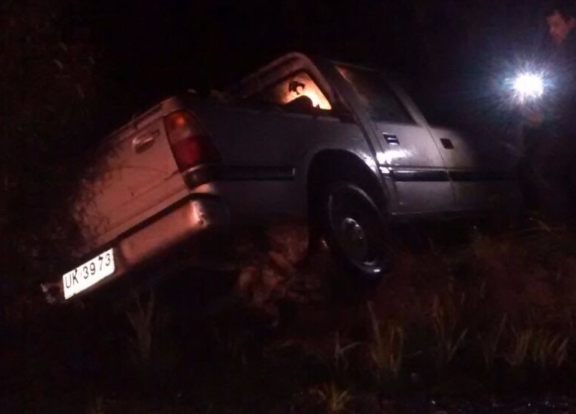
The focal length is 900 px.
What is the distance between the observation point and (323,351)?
4.95 metres

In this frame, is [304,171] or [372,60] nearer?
[304,171]

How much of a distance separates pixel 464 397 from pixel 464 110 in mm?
4743

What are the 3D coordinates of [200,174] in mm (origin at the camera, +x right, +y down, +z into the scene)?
(-491, -181, 5048)

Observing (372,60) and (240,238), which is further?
(372,60)

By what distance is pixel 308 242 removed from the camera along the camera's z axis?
5.64 metres

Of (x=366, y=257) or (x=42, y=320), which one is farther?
(x=366, y=257)

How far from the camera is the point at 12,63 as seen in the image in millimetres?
5116

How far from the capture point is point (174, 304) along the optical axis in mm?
5879

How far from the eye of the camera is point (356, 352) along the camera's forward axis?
4.83 m

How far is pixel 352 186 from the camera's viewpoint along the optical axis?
622 centimetres

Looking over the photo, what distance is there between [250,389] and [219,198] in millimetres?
1144

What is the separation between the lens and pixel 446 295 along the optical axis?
5418 millimetres

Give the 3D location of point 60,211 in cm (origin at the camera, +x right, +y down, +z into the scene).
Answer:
(-139, 3, 553)

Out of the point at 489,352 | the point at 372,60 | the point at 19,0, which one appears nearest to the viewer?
the point at 489,352

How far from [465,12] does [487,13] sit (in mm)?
243

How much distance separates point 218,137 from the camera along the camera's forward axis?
5.16 meters

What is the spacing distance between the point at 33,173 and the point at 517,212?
4.79m

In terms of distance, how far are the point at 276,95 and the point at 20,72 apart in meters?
2.28

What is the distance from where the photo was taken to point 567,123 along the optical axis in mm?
7954

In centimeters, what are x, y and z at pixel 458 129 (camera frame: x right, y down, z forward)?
(155, -71, 816)

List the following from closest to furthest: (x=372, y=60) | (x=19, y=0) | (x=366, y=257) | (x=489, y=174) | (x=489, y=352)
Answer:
1. (x=489, y=352)
2. (x=19, y=0)
3. (x=366, y=257)
4. (x=489, y=174)
5. (x=372, y=60)

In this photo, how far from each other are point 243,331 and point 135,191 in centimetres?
105
